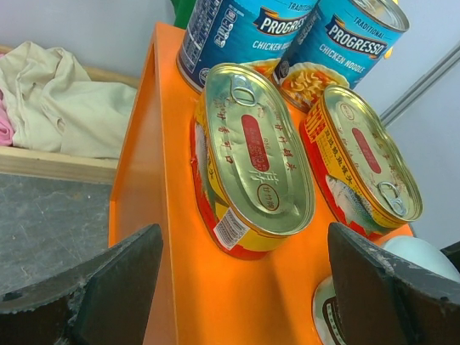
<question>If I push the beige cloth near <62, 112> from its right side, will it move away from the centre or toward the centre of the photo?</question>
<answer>Away from the centre</answer>
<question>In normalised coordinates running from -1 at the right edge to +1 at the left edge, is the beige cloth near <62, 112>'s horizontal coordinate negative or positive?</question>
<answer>Positive</answer>
